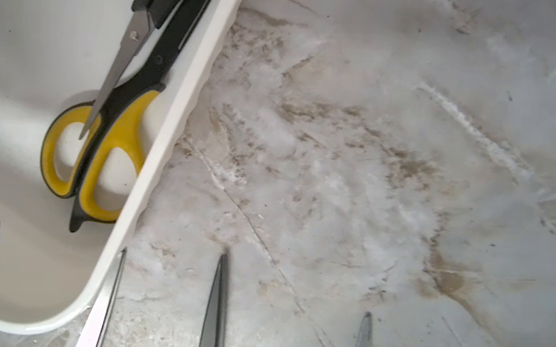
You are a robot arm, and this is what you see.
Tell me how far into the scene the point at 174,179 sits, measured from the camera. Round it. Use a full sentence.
Along the camera's viewing axis, the point at 174,179 is 23 centimeters out.
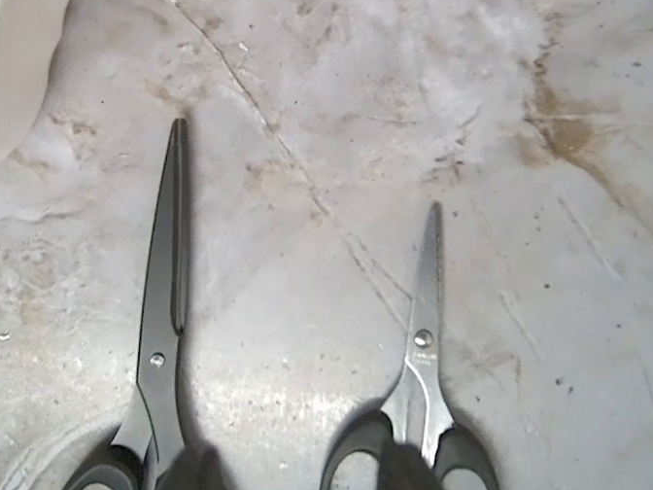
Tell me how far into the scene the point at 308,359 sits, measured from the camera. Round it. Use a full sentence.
Along the camera's viewing axis, the point at 308,359 is 23 centimeters out.
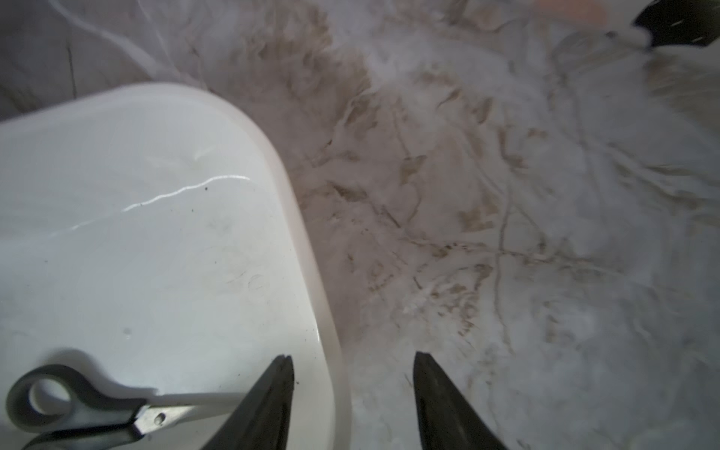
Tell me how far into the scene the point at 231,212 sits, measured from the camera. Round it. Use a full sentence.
Along the camera's viewing axis, the point at 231,212 is 16 centimeters out.
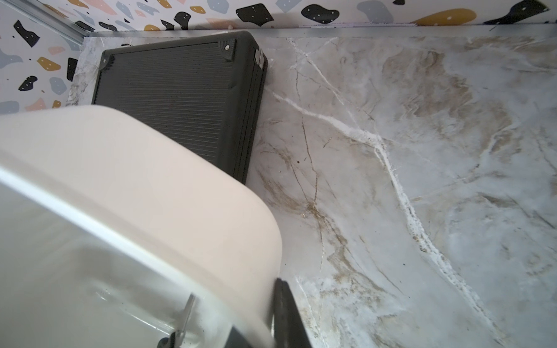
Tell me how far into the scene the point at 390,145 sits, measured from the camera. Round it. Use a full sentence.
Along the camera's viewing axis, the point at 390,145 is 23 centimeters out.
